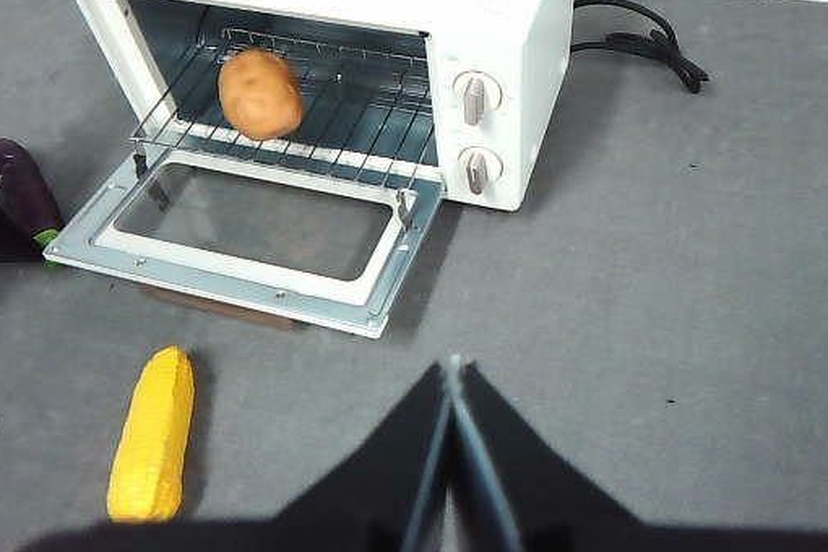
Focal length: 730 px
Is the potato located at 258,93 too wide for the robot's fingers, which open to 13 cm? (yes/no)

No

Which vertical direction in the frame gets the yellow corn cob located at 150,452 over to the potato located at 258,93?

Up

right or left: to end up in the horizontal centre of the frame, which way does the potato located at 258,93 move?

Right

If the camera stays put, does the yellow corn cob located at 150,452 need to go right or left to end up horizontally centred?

Right

